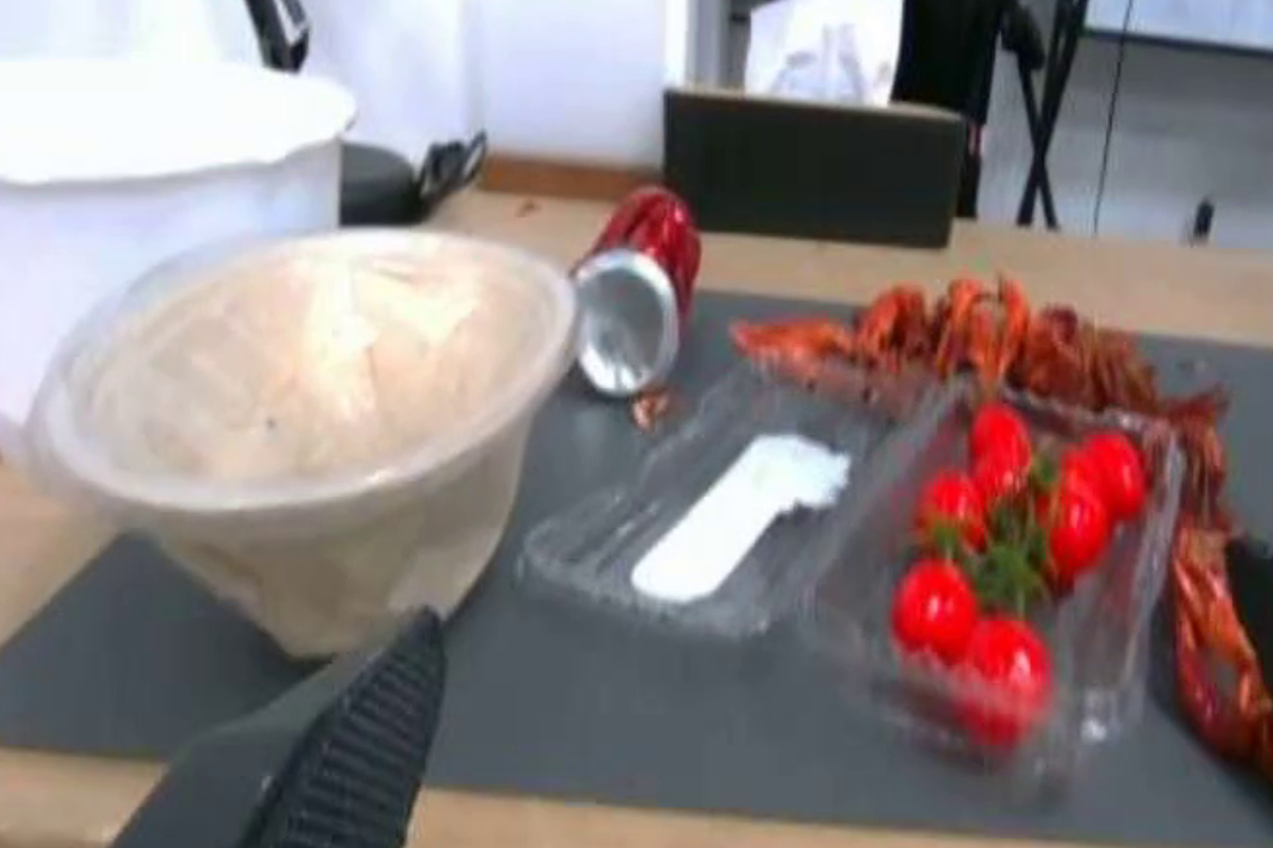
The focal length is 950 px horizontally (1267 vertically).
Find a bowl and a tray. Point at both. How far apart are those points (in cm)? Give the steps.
Bowl: at (295, 404), depth ≈ 36.1 cm
Tray: at (1004, 563), depth ≈ 33.3 cm
Offset in the image plane ≈ 26.8 cm
Depth offset = 36.1 - 33.3 = 2.8 cm
Straight-line distance = √(offset in the image plane² + depth offset²) = √(26.8² + 2.8²) = 26.9 cm
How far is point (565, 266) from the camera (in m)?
0.645
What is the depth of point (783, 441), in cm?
43.6
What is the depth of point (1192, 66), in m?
2.720
